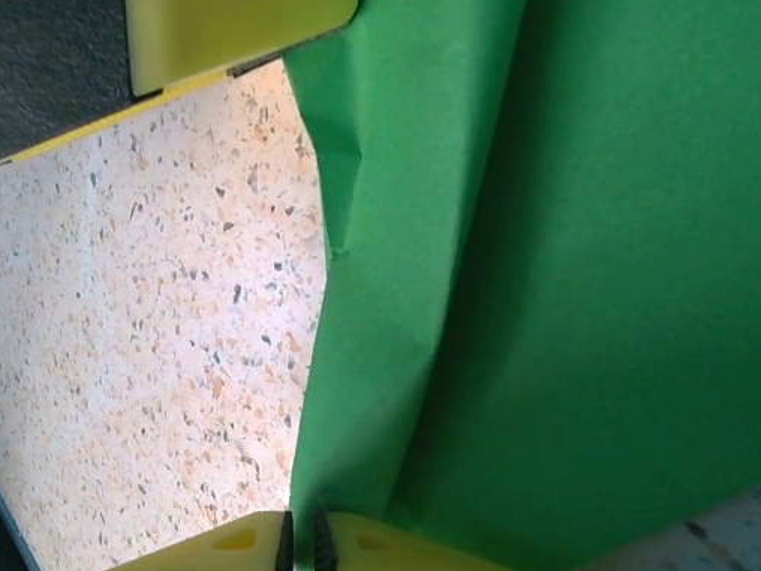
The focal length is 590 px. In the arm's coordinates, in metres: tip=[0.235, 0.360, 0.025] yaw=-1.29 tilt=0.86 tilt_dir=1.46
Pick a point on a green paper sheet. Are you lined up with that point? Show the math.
Green paper sheet: pixel (541, 372)
Where the gripper would land if it went straight down: (306, 539)
Error right in the picture ~ 0.031 m
Error up in the picture ~ 0.031 m
Picture right, in the arm's axes = (cos(yaw), sin(yaw)) = (cos(-1.29), sin(-1.29)) = (0.277, -0.961)
Picture up, in the arm's axes = (-sin(yaw), cos(yaw)) = (0.961, 0.277)
Move = error right * picture right + error up * picture up = 0.031 * (0.277, -0.961) + 0.031 * (0.961, 0.277) = (0.038, -0.021) m
New position = tip + move = (0.235, 0.360) + (0.038, -0.021) = (0.273, 0.339) m
Distance to move = sqrt(0.038**2 + (-0.021)**2) = 0.043 m
Lined up (within 0.02 m)? 0.043 >= 0.02, so no
